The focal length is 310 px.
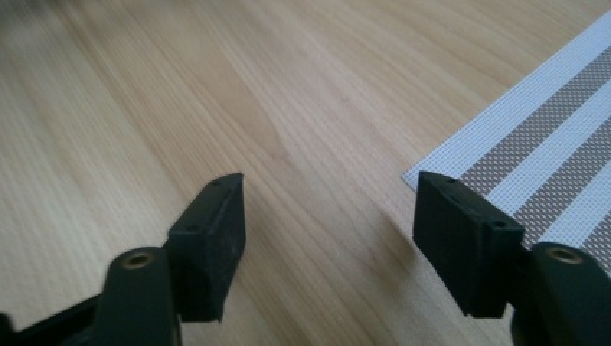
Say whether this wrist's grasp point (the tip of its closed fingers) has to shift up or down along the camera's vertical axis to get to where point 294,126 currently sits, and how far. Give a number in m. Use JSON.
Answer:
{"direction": "up", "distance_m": 0.025}

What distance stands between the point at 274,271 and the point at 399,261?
42mm

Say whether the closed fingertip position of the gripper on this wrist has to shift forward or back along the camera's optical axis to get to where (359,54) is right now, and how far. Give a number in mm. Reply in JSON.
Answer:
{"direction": "forward", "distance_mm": 34}

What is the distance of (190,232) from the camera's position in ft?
0.208

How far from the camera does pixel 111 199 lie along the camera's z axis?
109mm

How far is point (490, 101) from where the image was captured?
139 mm

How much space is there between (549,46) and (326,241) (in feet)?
0.507

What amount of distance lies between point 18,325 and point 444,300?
0.129m

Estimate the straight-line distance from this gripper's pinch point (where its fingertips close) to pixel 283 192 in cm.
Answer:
1.7

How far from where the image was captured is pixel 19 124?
11.9 cm

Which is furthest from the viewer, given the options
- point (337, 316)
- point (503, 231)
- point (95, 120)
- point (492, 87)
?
point (492, 87)

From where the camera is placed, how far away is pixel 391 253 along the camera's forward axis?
107 mm

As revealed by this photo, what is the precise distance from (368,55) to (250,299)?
0.116 metres

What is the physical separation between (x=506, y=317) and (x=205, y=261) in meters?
0.091

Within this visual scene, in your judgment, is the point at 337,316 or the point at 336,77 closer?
the point at 337,316

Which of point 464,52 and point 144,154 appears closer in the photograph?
point 144,154

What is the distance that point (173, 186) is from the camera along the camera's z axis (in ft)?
0.368

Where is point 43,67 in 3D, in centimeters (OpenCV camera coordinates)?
(-11.0, -4.5, 13.1)

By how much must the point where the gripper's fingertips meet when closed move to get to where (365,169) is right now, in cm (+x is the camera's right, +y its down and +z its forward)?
(1.4, -0.8, 0.8)

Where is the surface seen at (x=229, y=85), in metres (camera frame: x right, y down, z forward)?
(-0.032, -0.037, 0.133)

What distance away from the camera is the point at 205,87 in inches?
5.20

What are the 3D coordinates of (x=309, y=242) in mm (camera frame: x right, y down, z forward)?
(1, 24, 107)

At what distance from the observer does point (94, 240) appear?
4.03 inches

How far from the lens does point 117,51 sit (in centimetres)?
13.7

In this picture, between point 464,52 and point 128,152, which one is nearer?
point 128,152

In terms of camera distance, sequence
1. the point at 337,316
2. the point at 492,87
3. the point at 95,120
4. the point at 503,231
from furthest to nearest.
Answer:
the point at 492,87, the point at 95,120, the point at 337,316, the point at 503,231

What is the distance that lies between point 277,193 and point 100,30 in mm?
114
